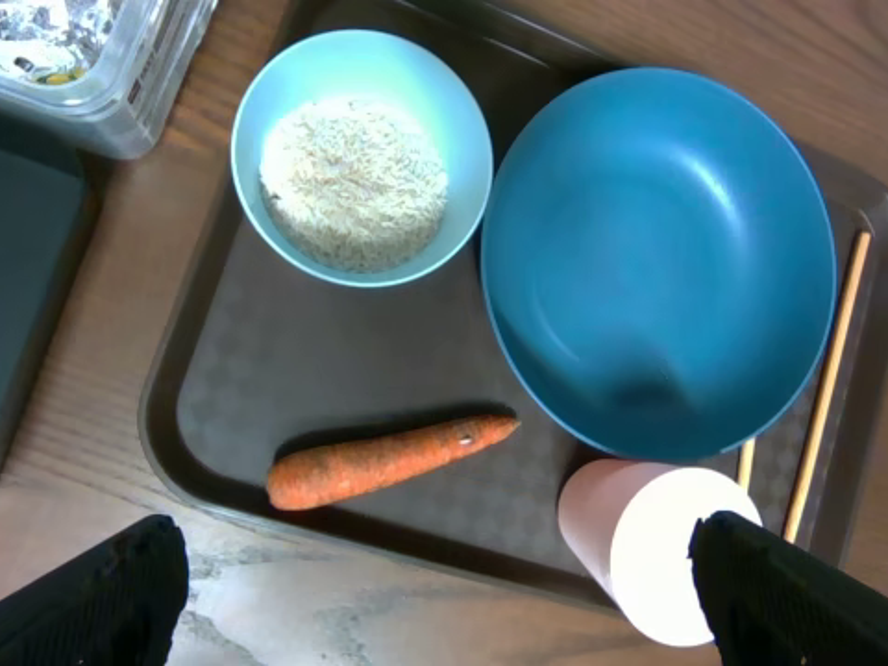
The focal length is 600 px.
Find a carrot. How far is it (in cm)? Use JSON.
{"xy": [333, 472], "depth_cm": 28.4}
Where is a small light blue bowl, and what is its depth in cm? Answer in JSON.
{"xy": [346, 63], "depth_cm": 29.0}
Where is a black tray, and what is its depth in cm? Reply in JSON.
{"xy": [302, 357], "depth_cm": 31.0}
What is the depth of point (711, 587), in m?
0.092
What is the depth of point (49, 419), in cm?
28.8
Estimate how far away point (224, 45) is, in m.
0.310
